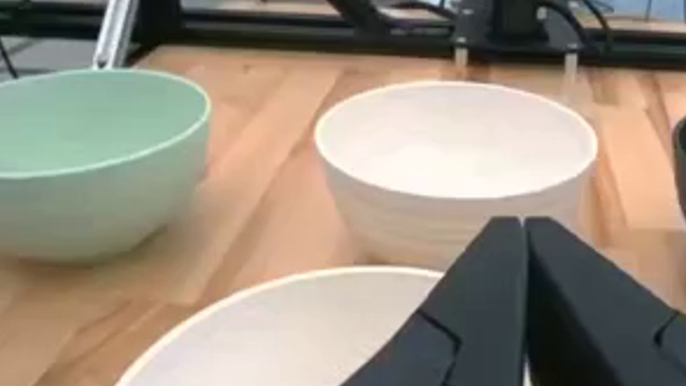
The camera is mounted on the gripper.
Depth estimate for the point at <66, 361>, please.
36.9 cm
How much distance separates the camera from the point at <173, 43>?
79.2 cm
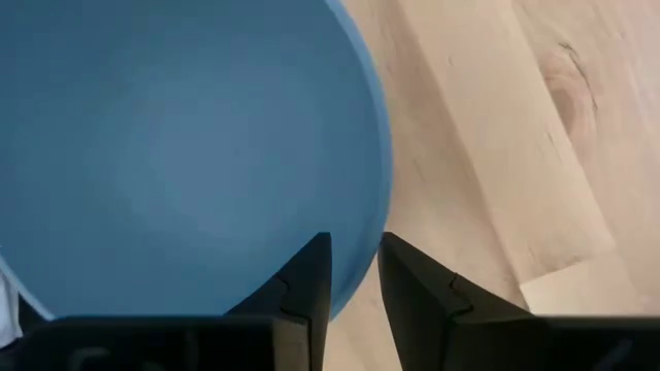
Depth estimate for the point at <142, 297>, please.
14.1 cm
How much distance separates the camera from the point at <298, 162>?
14.7 cm
